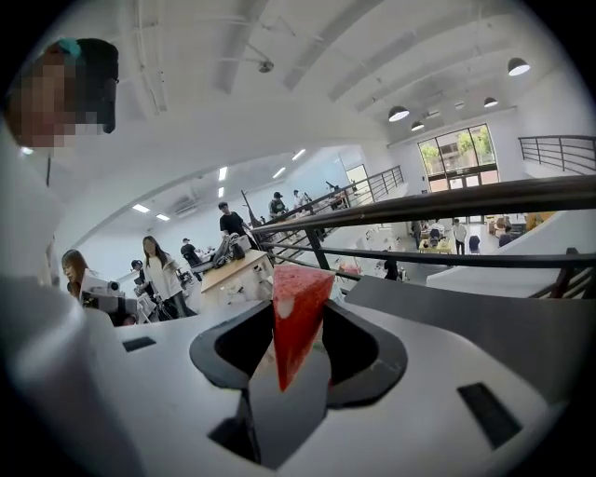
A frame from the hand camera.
How far is pixel (244, 279) from where the picture was taken? Tell me briefly. -> Relative to the camera, pixel (244, 279) sits at a depth of 3.2 m.
How far is pixel (221, 144) from where the picture was taken? Tell me briefly. -> Relative to the camera, pixel (221, 144) sits at a depth of 2.0 m.
How far is pixel (424, 236) from where the picture was taken? Tell me briefly. -> Relative to the camera, pixel (424, 236) sits at a depth of 4.7 m.
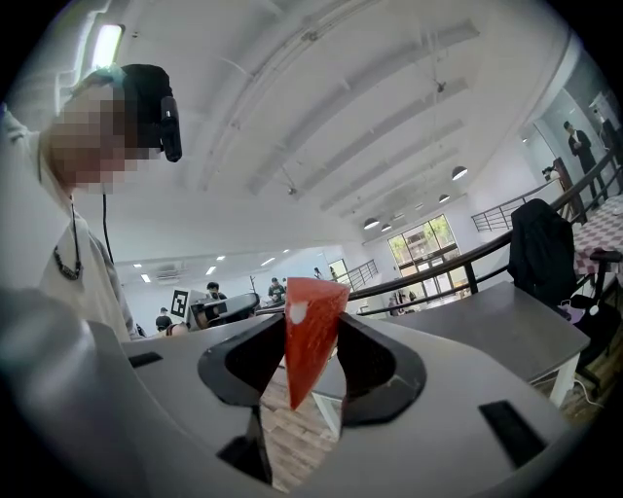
How far is pixel (197, 147) from where the picture was taken? Tell me briefly. -> Relative to the camera, pixel (197, 147) sits at a depth of 1.7 m.
How far is pixel (375, 195) from where the picture was taken? Tell me briefly. -> Relative to the camera, pixel (375, 195) sits at a depth of 5.5 m.
How far is pixel (420, 183) from where the picture was taken? Tell me briefly. -> Relative to the camera, pixel (420, 183) sits at a depth of 5.1 m.
